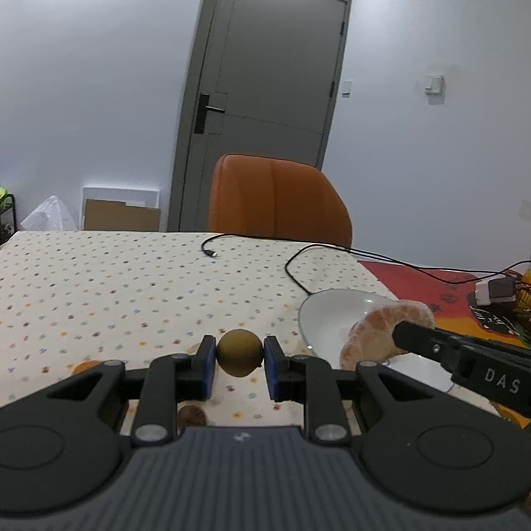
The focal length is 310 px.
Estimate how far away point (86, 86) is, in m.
1.311
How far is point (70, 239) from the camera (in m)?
0.495
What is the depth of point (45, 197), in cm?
152.8
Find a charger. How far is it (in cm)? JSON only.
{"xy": [496, 291], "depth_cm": 51.1}
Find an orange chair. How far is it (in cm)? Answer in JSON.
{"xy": [277, 198], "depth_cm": 81.8}
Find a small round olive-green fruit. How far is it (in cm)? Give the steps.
Position in the image: (240, 352)
Edge pixels: (239, 329), (239, 377)
Size in the image = 377 - 329 = 48 px
Physical size ~ 2.2 cm
Distance from the camera = focal length * physical size / size in the image = 310 * 2.2 / 48 = 14.2 cm
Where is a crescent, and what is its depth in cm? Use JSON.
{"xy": [385, 329], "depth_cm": 20.5}
